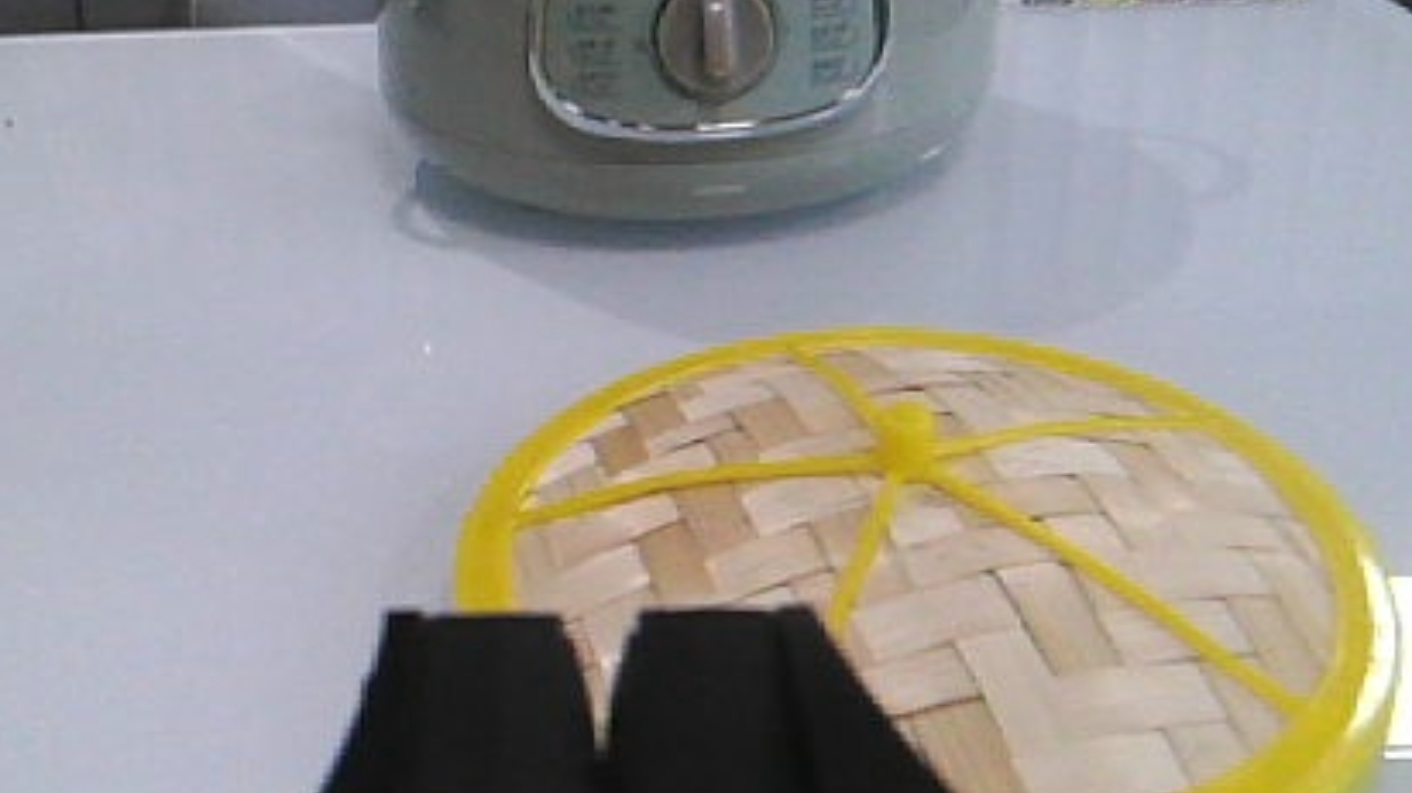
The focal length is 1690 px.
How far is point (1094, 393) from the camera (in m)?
0.46
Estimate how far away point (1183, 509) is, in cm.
39.9
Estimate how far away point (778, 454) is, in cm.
41.6
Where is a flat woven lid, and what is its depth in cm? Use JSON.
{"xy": [956, 578], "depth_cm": 36.8}
